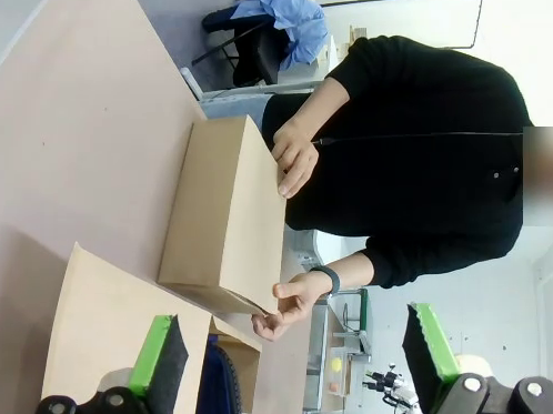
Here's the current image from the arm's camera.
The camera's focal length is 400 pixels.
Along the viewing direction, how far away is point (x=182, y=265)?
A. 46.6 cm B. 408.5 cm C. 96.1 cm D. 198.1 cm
A
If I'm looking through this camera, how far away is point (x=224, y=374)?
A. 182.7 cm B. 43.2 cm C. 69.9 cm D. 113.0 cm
B
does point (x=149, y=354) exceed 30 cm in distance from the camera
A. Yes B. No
B
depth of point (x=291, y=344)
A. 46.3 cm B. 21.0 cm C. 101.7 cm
C
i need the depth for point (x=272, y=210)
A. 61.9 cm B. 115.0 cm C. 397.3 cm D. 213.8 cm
A
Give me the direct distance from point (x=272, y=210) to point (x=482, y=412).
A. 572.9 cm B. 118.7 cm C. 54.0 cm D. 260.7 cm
C
